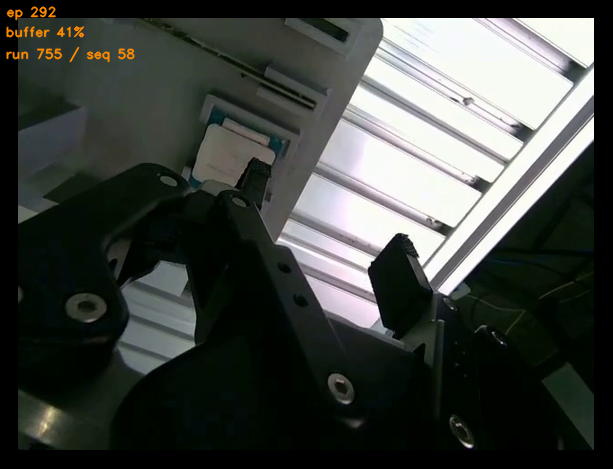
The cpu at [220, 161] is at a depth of 21.4 centimeters.
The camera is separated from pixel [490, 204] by 24.7 centimeters.
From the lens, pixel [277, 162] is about 22.6 centimeters away.
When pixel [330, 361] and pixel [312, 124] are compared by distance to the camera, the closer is pixel [330, 361].
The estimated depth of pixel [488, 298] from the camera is 134.0 centimeters.
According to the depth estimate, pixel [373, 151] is 23.0 centimeters from the camera.
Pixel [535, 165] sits 23.1 centimeters from the camera.
